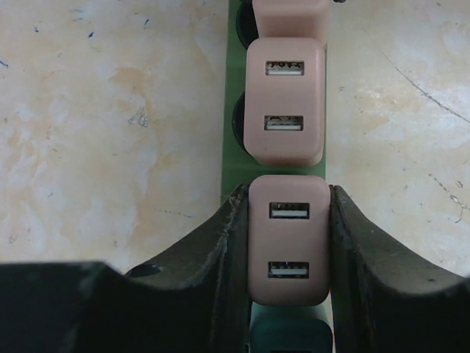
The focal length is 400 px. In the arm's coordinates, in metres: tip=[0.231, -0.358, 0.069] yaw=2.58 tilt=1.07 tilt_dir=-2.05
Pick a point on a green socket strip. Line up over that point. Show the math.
Green socket strip: pixel (242, 168)
Going straight down, the gripper lands at: (290, 196)
Offset right in the image ≈ -0.022 m
Offset up in the image ≈ 0.013 m
Image right, in the arm's axes = (cos(yaw), sin(yaw)) = (cos(2.58), sin(2.58)) = (-0.846, 0.533)
Image up, in the arm's axes = (-sin(yaw), cos(yaw)) = (-0.533, -0.846)
Move = offset right · image right + offset up · image up = -0.022 · (-0.846, 0.533) + 0.013 · (-0.533, -0.846) = (0.012, -0.023) m
New position = tip + move = (0.231, -0.358) + (0.012, -0.023) = (0.243, -0.381) m
Length of the move = √(0.012² + (-0.023)²) = 0.026 m
Lined up before moving (within 0.02 m)? 0.026 ≥ 0.02, so no
